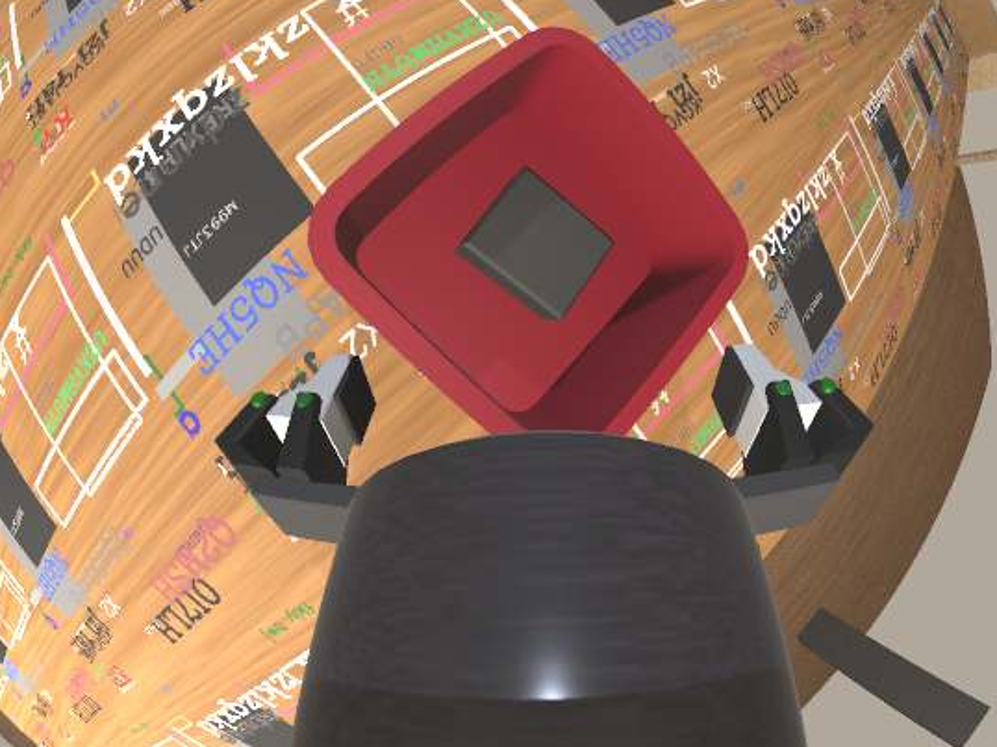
- lateral correction for the tray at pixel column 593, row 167: Right.
- fingertip-to-block distance: 4 cm.
- the spot at pixel column 871, row 82 side relative to gripper (left/right): Right.
- the tray z distance from camera: 14 cm.
- depth of the spot at pixel column 542, row 392: 15 cm.
